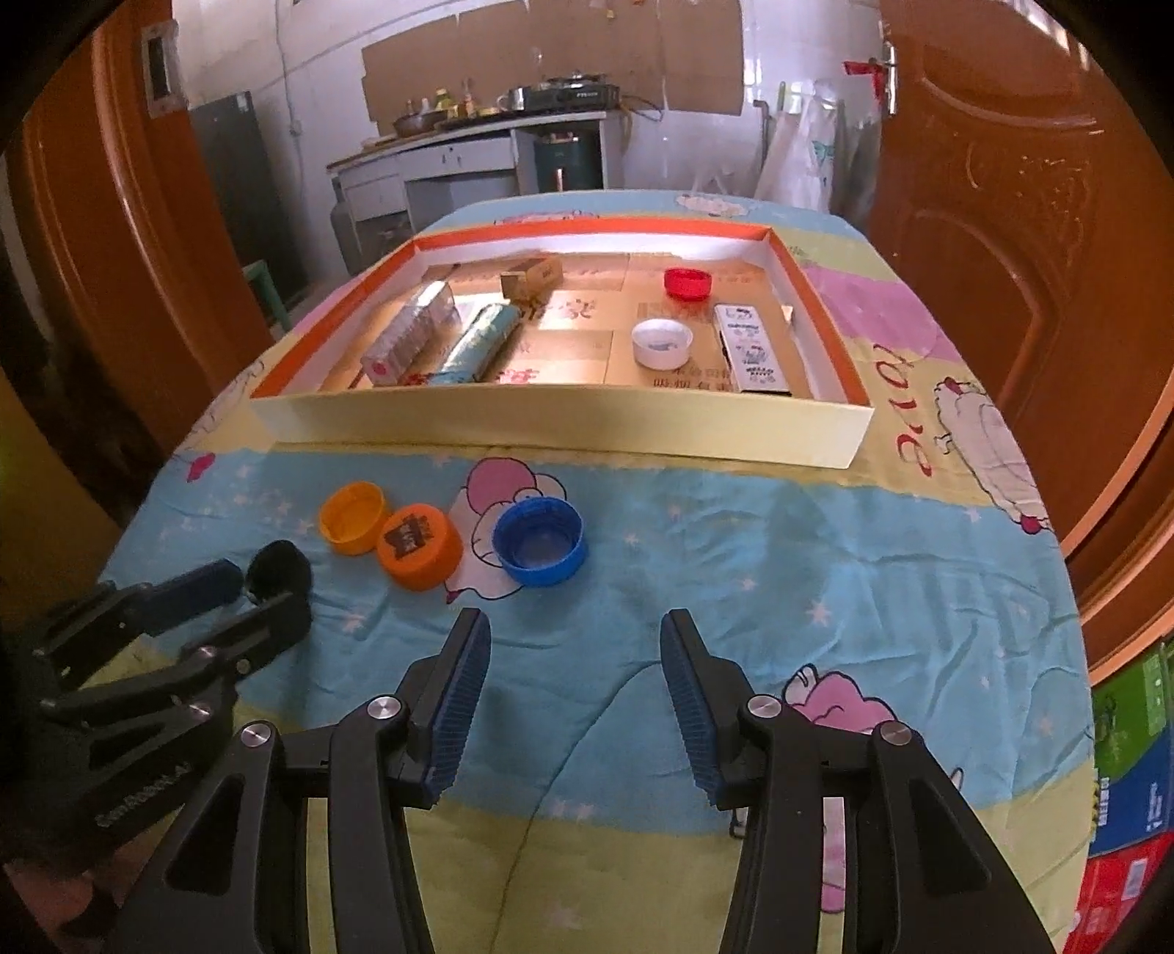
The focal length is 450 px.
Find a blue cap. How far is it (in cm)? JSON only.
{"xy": [541, 541], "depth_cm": 15.3}
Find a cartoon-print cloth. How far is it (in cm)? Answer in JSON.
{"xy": [770, 558], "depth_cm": 14.5}
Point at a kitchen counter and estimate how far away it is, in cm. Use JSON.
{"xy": [469, 147], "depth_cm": 125.5}
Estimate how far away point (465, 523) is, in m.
0.167
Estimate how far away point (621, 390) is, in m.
0.158
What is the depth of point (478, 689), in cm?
10.3
